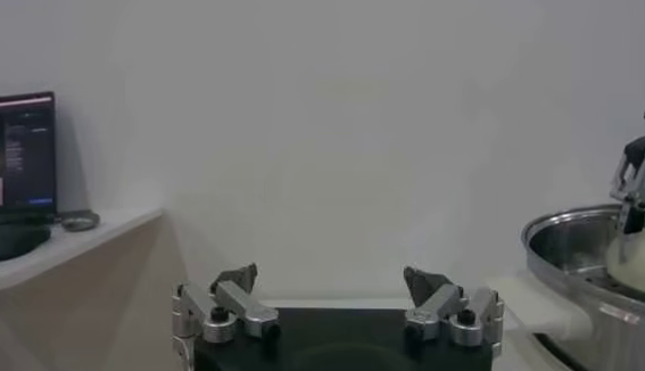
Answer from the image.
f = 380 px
I want to know how far point (547, 8) is from point (303, 85). Give it in centimetres.

43.5 centimeters

Length of the straight line joining point (283, 32) and point (590, 370)? Give it in centimetres.

64.9 centimeters

Does the camera see point (117, 108) from a shorter distance than point (547, 8)? Yes or no?

No

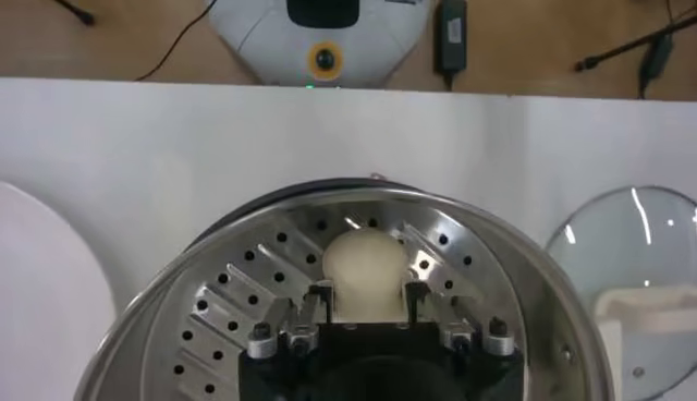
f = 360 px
I want to know how far point (141, 25) is from point (44, 97). Give it in centimetres.

98.9 centimeters

Length of the straight line joining point (195, 47) and point (667, 63)? Give it in centimetres.

164.8 centimeters

Does the camera see point (108, 383) from a shorter distance than point (44, 97)? Yes or no?

Yes

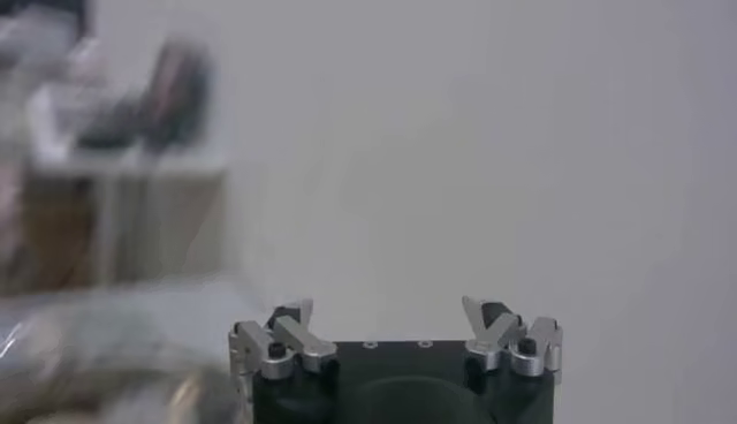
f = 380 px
I want to know how far point (256, 75) is from point (659, 280). Give it in centimetres.

83.8 centimeters

Length of the straight line joining point (390, 214) and point (358, 317)? Give it in centimetres.

17.9 centimeters

Does the camera see point (256, 75) from a shorter distance than point (621, 161)? Yes or no?

No

